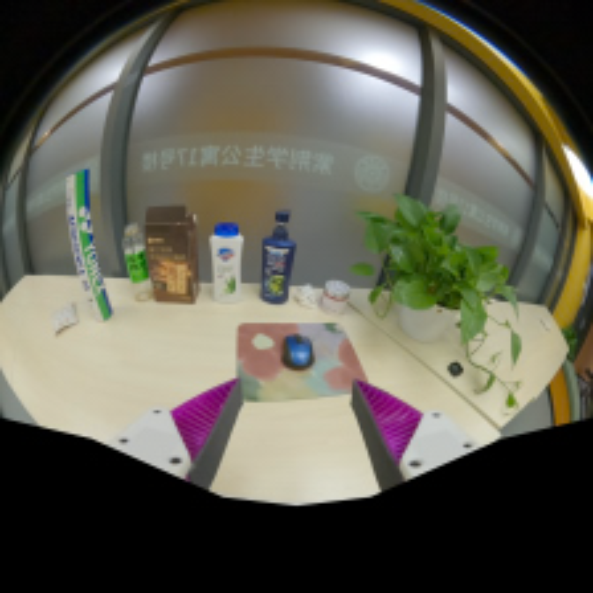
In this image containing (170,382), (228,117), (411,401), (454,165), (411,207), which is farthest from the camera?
(454,165)

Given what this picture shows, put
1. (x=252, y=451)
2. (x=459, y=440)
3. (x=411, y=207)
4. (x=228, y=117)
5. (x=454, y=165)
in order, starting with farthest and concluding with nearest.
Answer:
1. (x=454, y=165)
2. (x=228, y=117)
3. (x=411, y=207)
4. (x=252, y=451)
5. (x=459, y=440)

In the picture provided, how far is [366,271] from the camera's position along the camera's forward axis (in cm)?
52.7

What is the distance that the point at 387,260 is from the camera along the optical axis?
0.802 meters

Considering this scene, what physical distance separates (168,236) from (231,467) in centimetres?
47.3

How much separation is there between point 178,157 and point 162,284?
15.00 inches

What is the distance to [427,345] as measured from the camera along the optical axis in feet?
1.803

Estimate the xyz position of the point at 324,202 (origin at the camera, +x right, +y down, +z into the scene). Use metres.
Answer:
(0.083, -0.284, 0.663)

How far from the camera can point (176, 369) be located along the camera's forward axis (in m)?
0.391

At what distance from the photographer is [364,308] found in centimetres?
65.4

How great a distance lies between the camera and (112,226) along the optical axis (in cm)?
53.5

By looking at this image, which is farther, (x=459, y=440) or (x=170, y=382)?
(x=170, y=382)

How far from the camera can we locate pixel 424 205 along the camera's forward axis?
1.983ft

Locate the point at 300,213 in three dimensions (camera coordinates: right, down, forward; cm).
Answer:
(1.1, -25.2, 67.5)

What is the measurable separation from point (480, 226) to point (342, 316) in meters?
0.783

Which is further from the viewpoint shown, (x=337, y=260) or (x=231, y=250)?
(x=337, y=260)

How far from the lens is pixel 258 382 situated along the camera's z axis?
40.1 centimetres

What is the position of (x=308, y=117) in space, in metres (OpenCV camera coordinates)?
(0.033, -0.504, 0.510)

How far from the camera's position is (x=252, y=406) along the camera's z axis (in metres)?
0.360

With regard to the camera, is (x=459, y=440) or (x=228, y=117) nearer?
(x=459, y=440)

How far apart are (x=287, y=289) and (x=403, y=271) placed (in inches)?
11.59

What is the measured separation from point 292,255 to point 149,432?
1.653ft

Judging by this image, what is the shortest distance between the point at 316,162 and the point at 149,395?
27.70 inches
